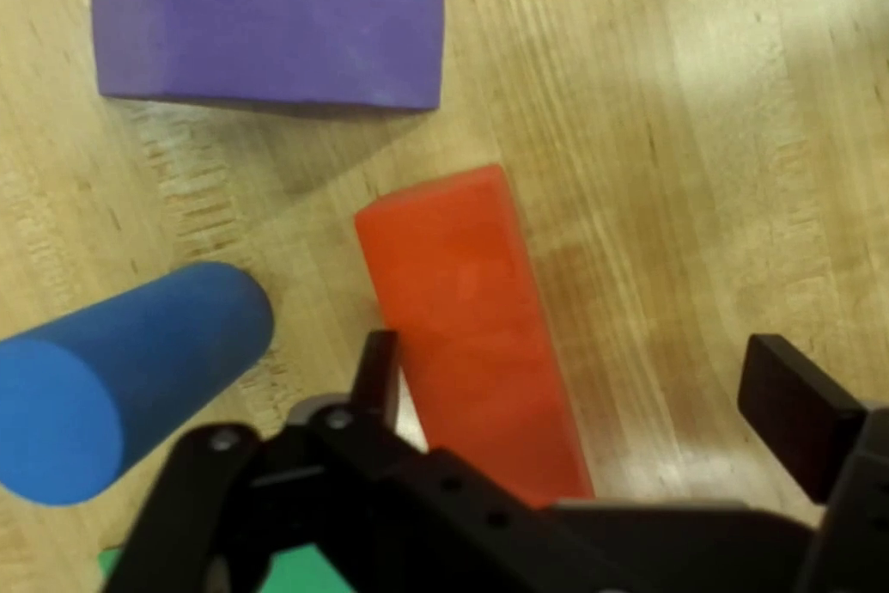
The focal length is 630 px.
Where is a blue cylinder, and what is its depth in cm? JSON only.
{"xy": [118, 383], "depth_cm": 13.1}
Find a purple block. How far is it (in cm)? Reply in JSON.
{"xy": [273, 38], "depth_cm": 14.7}
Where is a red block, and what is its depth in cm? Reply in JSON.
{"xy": [471, 327], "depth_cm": 15.4}
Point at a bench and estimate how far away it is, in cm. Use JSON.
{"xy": [677, 190], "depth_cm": 17.8}
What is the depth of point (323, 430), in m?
0.109
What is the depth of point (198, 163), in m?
0.197
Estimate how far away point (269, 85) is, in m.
0.148
